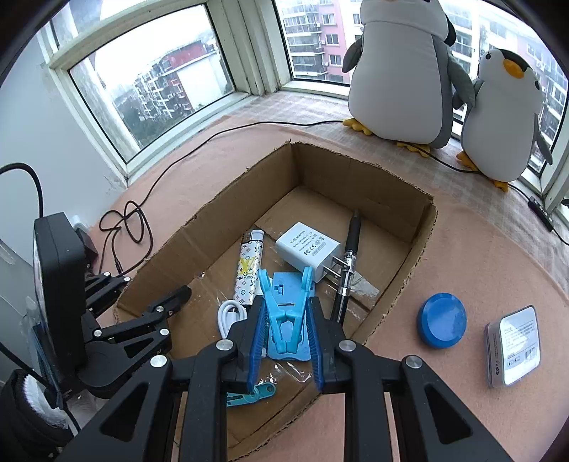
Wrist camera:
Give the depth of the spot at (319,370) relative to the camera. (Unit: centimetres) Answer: 7.1 centimeters.
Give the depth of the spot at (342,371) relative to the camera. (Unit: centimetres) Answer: 6.7 centimeters.
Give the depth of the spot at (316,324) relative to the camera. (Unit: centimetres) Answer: 9.4 centimeters.
